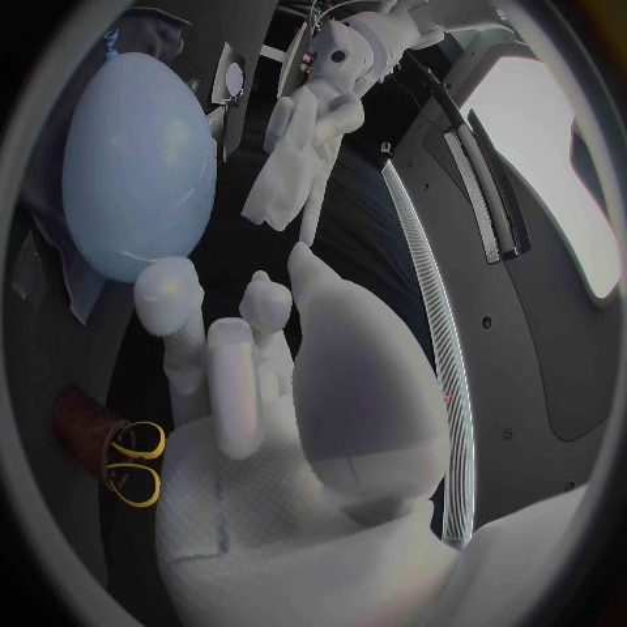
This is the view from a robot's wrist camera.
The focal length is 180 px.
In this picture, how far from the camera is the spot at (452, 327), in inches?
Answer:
45.2 in
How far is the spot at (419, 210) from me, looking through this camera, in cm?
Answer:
162.8 cm
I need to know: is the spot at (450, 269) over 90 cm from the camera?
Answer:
yes
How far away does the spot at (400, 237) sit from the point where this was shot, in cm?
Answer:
168.9 cm
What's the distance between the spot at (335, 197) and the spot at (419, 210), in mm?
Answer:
1076 mm
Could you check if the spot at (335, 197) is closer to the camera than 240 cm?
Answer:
yes
